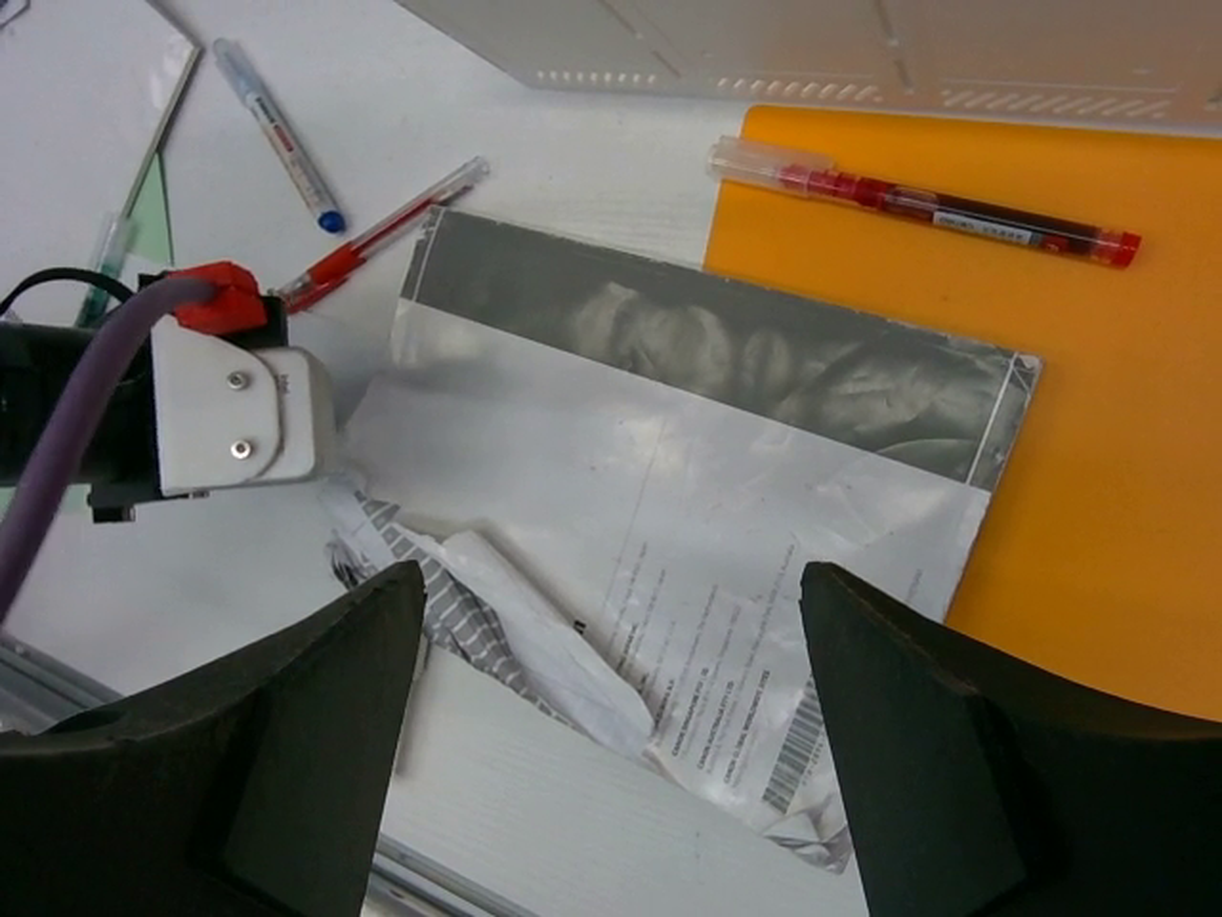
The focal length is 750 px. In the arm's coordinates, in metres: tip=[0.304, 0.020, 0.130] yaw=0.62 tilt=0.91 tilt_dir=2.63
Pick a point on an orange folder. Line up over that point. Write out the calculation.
Orange folder: at (1093, 581)
Going straight down, the gripper lands at: (790, 514)
Error right in the picture ≈ 0.092 m
Error up in the picture ≈ -0.018 m
Picture right, in the arm's axes = (cos(yaw), sin(yaw)) = (cos(0.62), sin(0.62)) = (0.814, 0.581)
Picture up, in the arm's axes = (-sin(yaw), cos(yaw)) = (-0.581, 0.814)
Move = error right × picture right + error up × picture up = 0.092 × (0.814, 0.581) + (-0.018) × (-0.581, 0.814) = (0.085, 0.039) m
New position = tip + move = (0.304, 0.020) + (0.085, 0.039) = (0.389, 0.059) m
Distance to move = √(0.085² + 0.039²) = 0.094 m
Lined up before the move (within 0.02 m)? 0.094 ≥ 0.02, so no
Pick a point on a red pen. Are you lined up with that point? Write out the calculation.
Red pen: at (799, 172)
Going straight down, the gripper lands at: (790, 514)
Error right in the picture ≈ 0.002 m
Error up in the picture ≈ 0.119 m
Picture right, in the arm's axes = (cos(yaw), sin(yaw)) = (cos(0.62), sin(0.62)) = (0.814, 0.581)
Picture up, in the arm's axes = (-sin(yaw), cos(yaw)) = (-0.581, 0.814)
Move = error right × picture right + error up × picture up = 0.002 × (0.814, 0.581) + 0.119 × (-0.581, 0.814) = (-0.068, 0.098) m
New position = tip + move = (0.304, 0.020) + (-0.068, 0.098) = (0.236, 0.118) m
Distance to move = √((-0.068)² + 0.098²) = 0.119 m
Lined up (within 0.02 m)? 0.119 ≥ 0.02, so no
